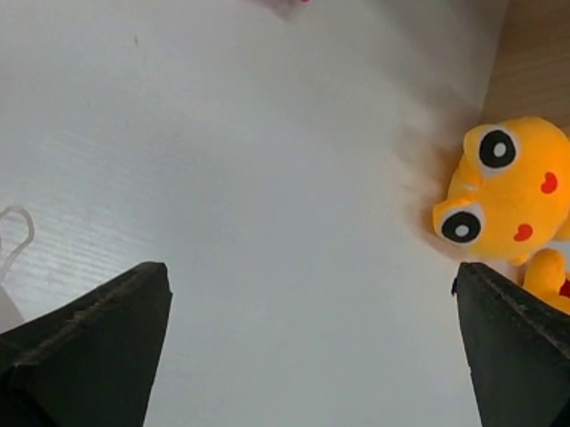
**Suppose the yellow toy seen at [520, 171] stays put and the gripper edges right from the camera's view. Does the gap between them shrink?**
Yes

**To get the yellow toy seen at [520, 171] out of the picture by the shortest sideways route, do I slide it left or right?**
Right

